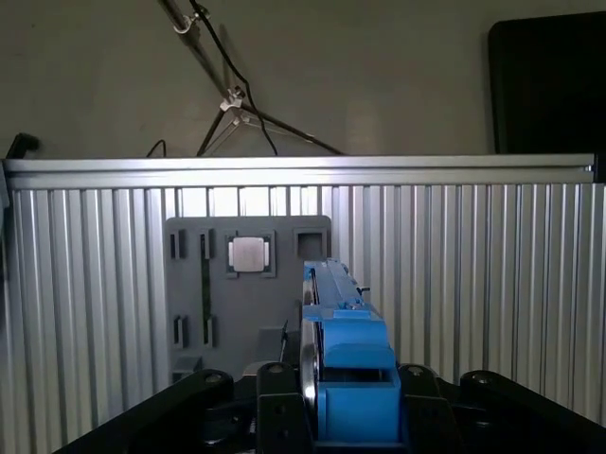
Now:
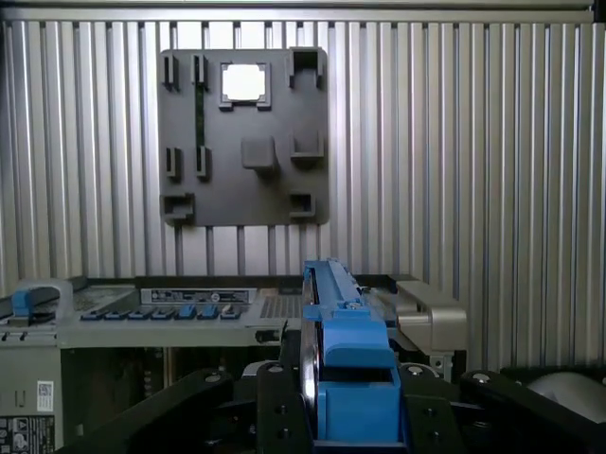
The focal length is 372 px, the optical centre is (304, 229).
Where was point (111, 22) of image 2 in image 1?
[117, 189]
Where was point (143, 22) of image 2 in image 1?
[148, 188]
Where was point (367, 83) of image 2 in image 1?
[371, 245]
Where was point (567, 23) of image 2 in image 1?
[567, 183]
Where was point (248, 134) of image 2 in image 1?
[254, 301]
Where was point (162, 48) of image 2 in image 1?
[168, 216]
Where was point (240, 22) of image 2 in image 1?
[244, 187]
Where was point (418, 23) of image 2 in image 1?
[421, 185]
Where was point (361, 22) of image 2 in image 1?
[364, 185]
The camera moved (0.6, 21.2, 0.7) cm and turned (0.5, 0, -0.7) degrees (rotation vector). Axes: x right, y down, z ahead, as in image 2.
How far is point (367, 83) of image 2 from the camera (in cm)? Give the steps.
Match in image 1: (371, 245)
Lens distortion: small
Corrected for the turn = (371, 245) rotated by (-0.5, 0, 0.7) degrees = (371, 249)
Shift in y = 249 − 83 = 166 px
Pixels from centre = 249 − 229 = 20 px
Depth = (focal length × move down − pixels from centre × move ahead) / shift = (372 × 21.2 − 20 × 0.7) / 166 = (7886.4 − 14) / 166 = 7872.4 / 166 = 47.4 cm
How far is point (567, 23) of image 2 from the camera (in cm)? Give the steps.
Match in image 1: (567, 183)
Lens distortion: small
Corrected for the turn = (567, 183) rotated by (-0.5, 0, 0.7) degrees = (567, 190)
Shift in y = 190 − 23 = 167 px
Pixels from centre = 190 − 229 = -39 px
Depth = (focal length × move down − pixels from centre × move ahead) / shift = (372 × 21.2 − (-39) × 0.7) / 167 = (7886.4 − (-27.3)) / 167 = 7913.7 / 167 = 47.4 cm
